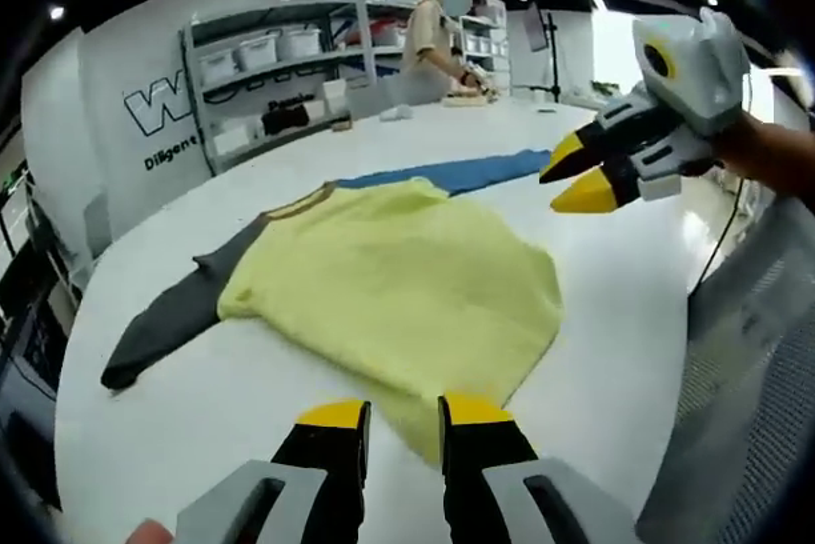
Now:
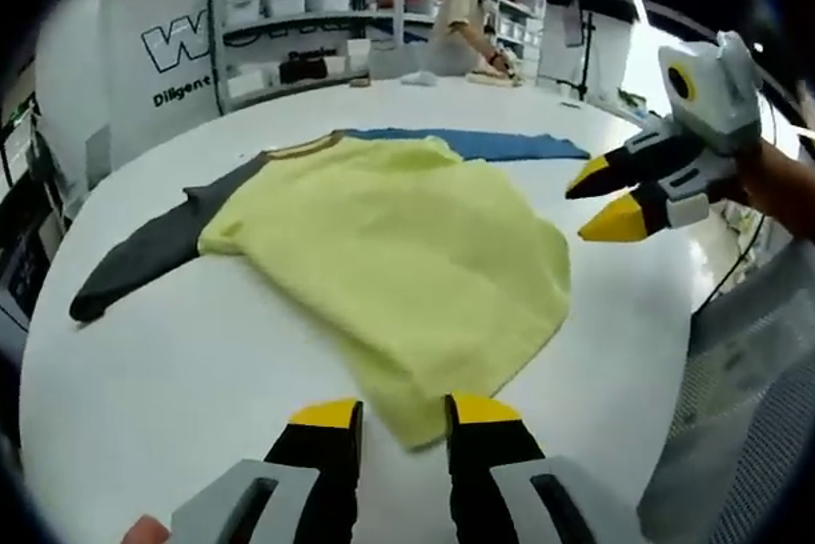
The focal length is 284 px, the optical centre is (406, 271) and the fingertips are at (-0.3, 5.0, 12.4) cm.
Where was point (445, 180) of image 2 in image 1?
[434, 219]
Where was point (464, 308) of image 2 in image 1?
[464, 337]
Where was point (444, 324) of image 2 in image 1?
[448, 354]
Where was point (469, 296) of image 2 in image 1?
[467, 324]
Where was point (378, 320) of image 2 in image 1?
[390, 360]
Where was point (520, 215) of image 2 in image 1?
[507, 242]
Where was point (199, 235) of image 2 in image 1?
[217, 302]
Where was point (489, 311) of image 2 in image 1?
[486, 334]
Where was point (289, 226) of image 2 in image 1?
[298, 283]
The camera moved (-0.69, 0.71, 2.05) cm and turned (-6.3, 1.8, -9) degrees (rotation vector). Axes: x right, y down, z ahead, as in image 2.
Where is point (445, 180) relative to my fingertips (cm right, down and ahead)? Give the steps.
Match in image 1: (434, 219)
Lens distortion: too large to triangulate
Depth by eye ≈ 22.8 cm
Right of the camera ≈ 3.3 cm
Down from the camera ≈ -7.6 cm
From the fingertips = (right, down, depth) - fingertips = (3.3, -7.6, 22.8) - (-0.3, 5.0, 12.4) = (3.6, -12.6, 10.4) cm
If I closed now, would that point be between the fingertips? no
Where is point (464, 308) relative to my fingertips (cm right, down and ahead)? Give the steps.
Match in image 1: (464, 337)
Lens distortion: too large to triangulate
Depth by eye ≈ 15.8 cm
Right of the camera = (x - centre x) * depth / focal length = (464 - 406) * 15.8 / 284 = 3.2 cm
Down from the camera = (y - centre y) * depth / focal length = (308 - 271) * 15.8 / 284 = 2.1 cm
From the fingertips = (right, down, depth) - fingertips = (3.2, 2.1, 15.8) - (-0.3, 5.0, 12.4) = (3.5, -2.9, 3.4) cm
If I closed now, would that point be between the fingertips? no
